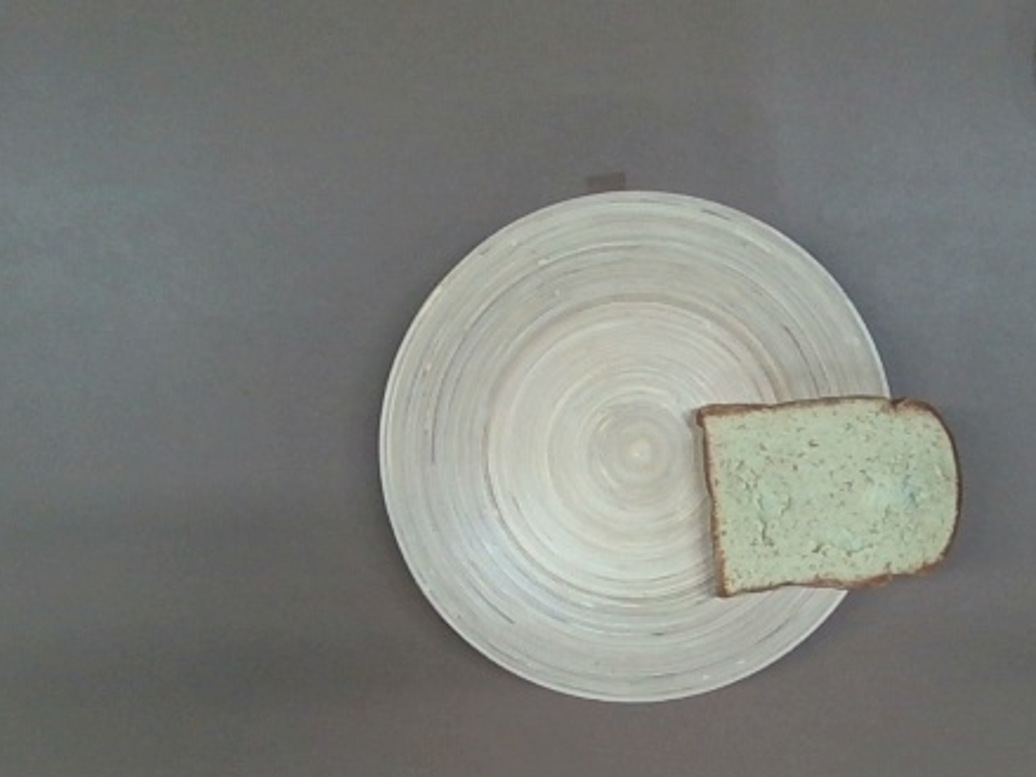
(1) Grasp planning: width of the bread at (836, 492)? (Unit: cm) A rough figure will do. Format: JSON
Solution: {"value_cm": 14}
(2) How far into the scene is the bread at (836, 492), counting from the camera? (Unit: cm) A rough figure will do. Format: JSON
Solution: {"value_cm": 53}
